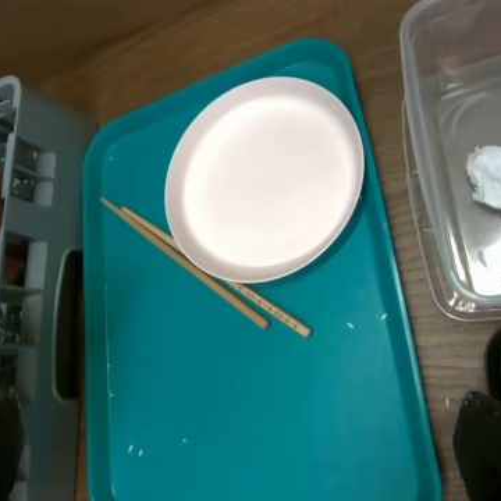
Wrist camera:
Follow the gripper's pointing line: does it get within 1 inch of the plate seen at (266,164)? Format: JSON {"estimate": false}
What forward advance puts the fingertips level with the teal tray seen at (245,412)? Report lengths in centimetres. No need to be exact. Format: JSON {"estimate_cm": 21}
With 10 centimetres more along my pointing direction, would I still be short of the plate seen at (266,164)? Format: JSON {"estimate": true}
